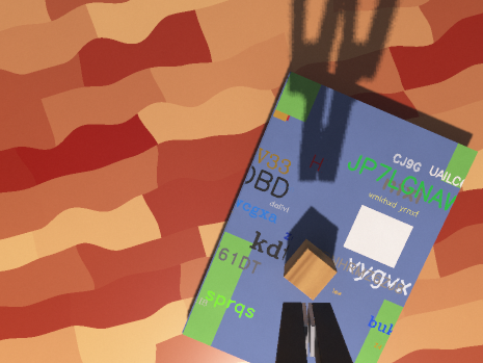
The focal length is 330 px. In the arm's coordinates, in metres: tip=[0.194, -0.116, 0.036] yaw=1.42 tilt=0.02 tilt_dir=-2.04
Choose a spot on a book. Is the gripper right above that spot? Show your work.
Book: pixel (336, 203)
Going straight down, the gripper lands at: (303, 281)
Offset right in the image ≈ 0.022 m
Offset up in the image ≈ 0.046 m
Image right, in the arm's axes = (cos(yaw), sin(yaw)) = (cos(1.42), sin(1.42)) = (0.150, 0.989)
Image up, in the arm's axes = (-sin(yaw), cos(yaw)) = (-0.989, 0.150)
Move = offset right × image right + offset up × image up = 0.022 × (0.150, 0.989) + 0.046 × (-0.989, 0.150) = (-0.042, 0.029) m
New position = tip + move = (0.194, -0.116) + (-0.042, 0.029) = (0.152, -0.087) m
Distance to move = √((-0.042)² + 0.029²) = 0.051 m
Lined up (within 0.02 m)? 0.051 ≥ 0.02, so no
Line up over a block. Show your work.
Block: pixel (310, 269)
Going straight down, the gripper lands at: (303, 281)
Offset right in the image ≈ 0.004 m
Offset up in the image ≈ 0.008 m
Image right, in the arm's axes = (cos(yaw), sin(yaw)) = (cos(1.42), sin(1.42)) = (0.150, 0.989)
Image up, in the arm's axes = (-sin(yaw), cos(yaw)) = (-0.989, 0.150)
Move = offset right × image right + offset up × image up = 0.004 × (0.150, 0.989) + 0.008 × (-0.989, 0.150) = (-0.007, 0.005) m
New position = tip + move = (0.194, -0.116) + (-0.007, 0.005) = (0.187, -0.111) m
Distance to move = √((-0.007)² + 0.005²) = 0.009 m
Lined up before the move (within 0.02 m)? 0.009 < 0.02, so yes
